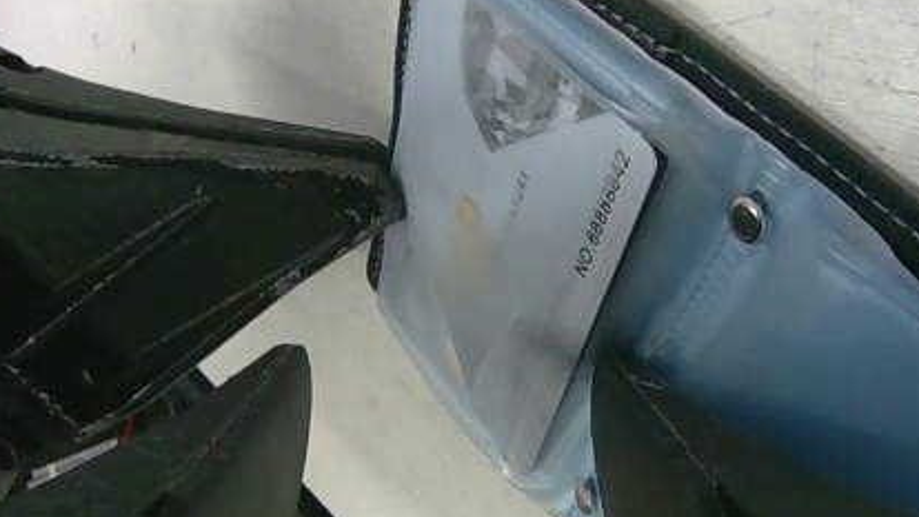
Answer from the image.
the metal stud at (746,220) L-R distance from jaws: 3.9 centimeters to the right
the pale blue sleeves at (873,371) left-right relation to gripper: right
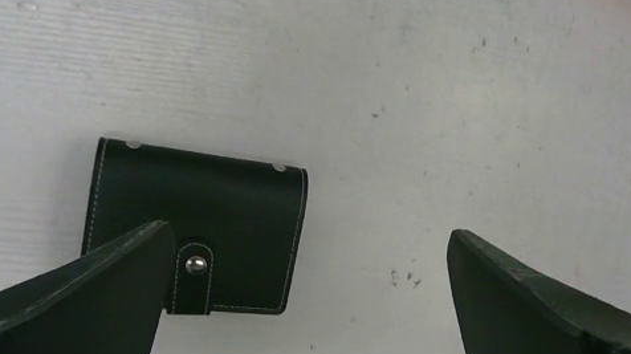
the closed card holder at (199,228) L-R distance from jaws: 5.7 centimeters to the left
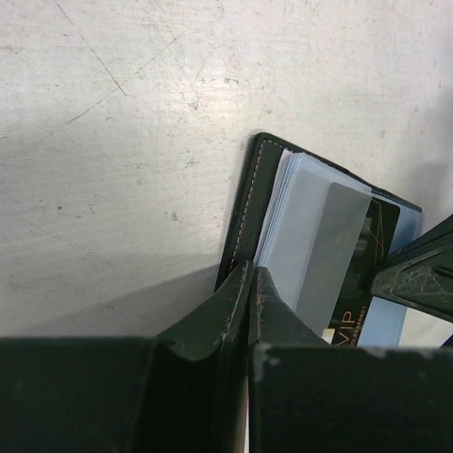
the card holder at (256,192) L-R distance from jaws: 0.1 centimeters to the right
